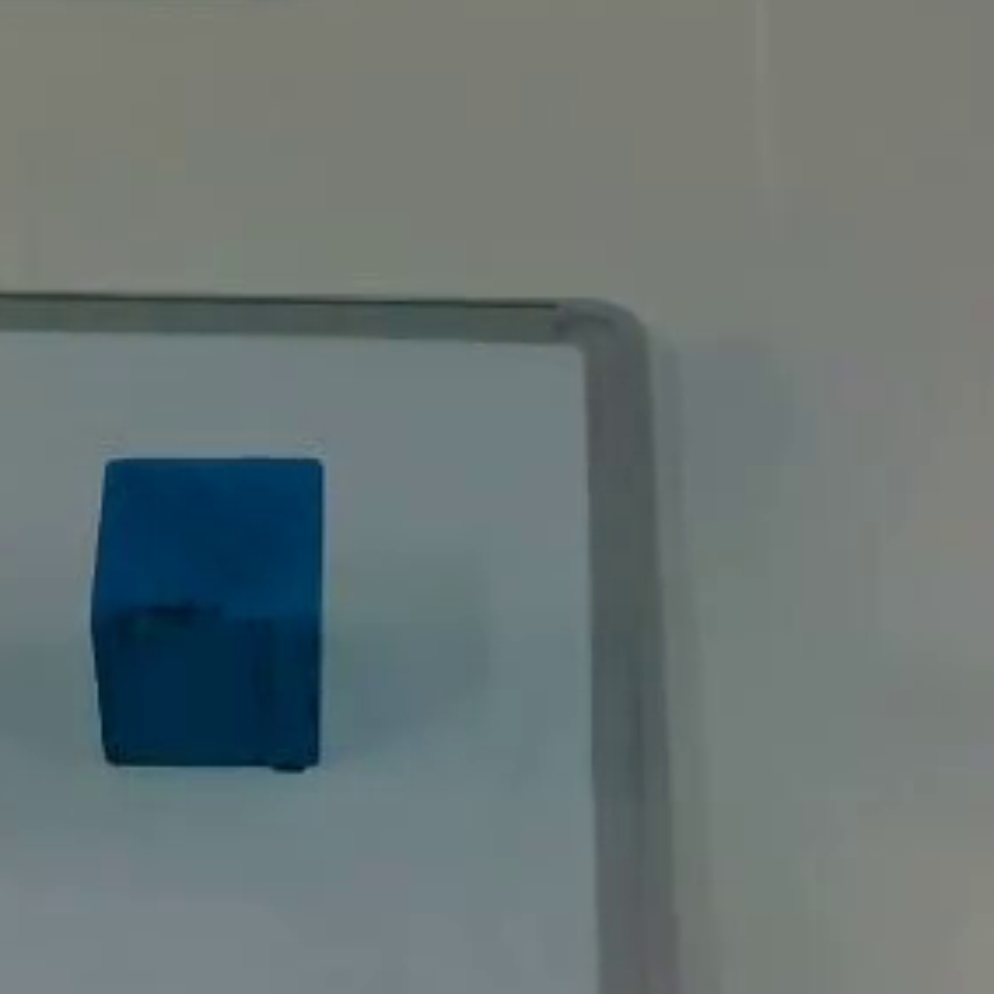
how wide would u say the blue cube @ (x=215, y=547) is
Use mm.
Just about 48 mm.
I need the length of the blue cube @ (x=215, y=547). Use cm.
7 cm or so.
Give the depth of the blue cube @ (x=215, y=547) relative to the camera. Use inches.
18 in or so.
